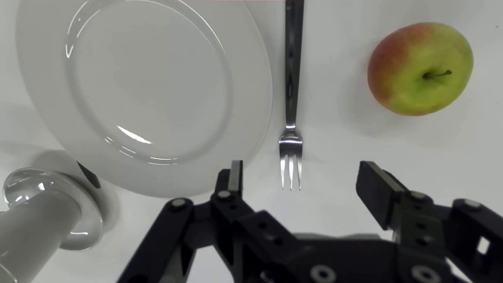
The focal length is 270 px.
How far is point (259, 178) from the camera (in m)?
0.320
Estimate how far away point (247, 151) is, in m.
0.283
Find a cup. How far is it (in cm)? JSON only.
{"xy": [39, 224], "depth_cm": 32.2}
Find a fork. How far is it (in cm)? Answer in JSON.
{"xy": [290, 143], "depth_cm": 29.0}
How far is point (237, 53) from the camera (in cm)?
24.7
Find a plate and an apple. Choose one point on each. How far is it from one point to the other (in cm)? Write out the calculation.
Plate: at (153, 79), depth: about 27.9 cm
Apple: at (420, 70), depth: about 18.7 cm
Gap across the image: about 21.9 cm
Depth gap = 27.9 - 18.7 = 9.2 cm
Distance = sqrt(gap across the image^2 + depth gap^2) = sqrt(21.9^2 + 9.2^2) = 23.8 cm
